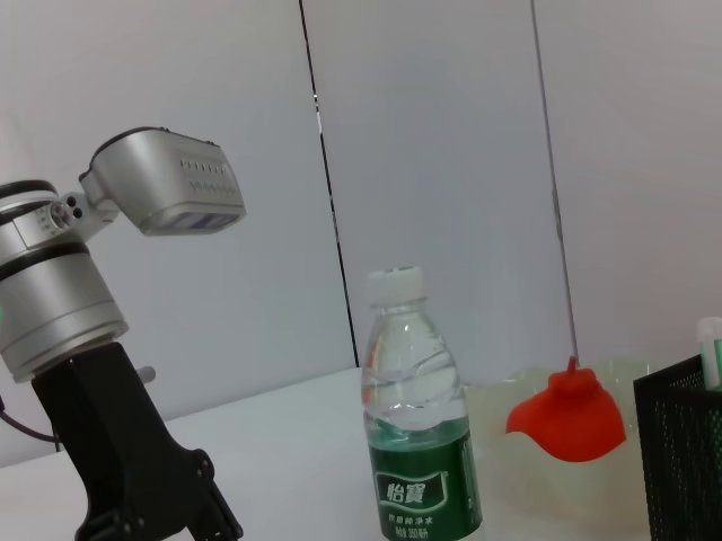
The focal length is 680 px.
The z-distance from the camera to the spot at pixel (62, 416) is 0.351 meters.
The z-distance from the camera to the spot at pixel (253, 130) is 0.919 meters.
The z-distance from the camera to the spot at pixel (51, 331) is 0.345 meters.
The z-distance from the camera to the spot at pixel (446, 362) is 0.388 meters.
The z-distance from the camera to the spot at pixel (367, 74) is 0.867 meters.
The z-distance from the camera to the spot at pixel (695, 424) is 0.323 meters.
